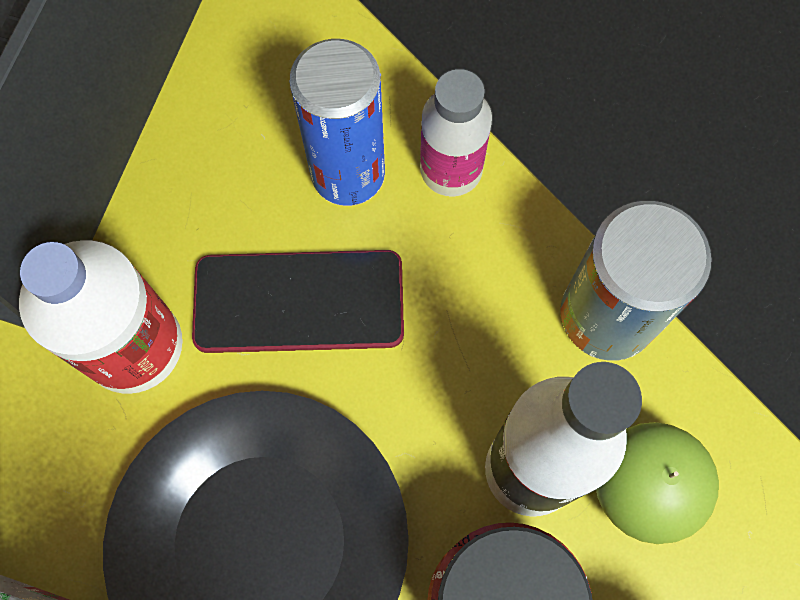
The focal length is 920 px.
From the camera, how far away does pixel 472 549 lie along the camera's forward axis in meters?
0.48

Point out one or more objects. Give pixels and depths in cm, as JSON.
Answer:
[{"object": "bottle", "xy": [98, 315], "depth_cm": 50.2}, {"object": "phone", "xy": [298, 301], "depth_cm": 62.2}]

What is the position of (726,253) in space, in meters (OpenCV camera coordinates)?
(0.541, -0.077, 1.519)

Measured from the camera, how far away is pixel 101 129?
1.945ft

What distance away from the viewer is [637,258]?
509mm

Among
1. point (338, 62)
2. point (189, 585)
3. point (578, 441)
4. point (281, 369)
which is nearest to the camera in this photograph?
point (578, 441)

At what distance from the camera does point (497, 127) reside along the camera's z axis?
1.59 meters

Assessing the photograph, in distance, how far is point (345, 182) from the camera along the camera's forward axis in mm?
610

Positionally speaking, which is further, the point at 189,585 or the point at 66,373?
the point at 66,373

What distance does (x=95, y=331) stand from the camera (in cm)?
50.5

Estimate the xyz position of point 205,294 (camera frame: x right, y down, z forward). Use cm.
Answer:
(-13.2, -0.4, 62.4)

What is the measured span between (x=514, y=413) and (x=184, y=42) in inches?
16.00

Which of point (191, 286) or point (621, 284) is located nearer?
point (621, 284)

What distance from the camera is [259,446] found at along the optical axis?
0.59m

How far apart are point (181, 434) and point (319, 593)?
5.23 inches

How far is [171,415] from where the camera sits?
60.7 centimetres

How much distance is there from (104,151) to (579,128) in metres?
1.12

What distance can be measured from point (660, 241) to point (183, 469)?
0.33 m
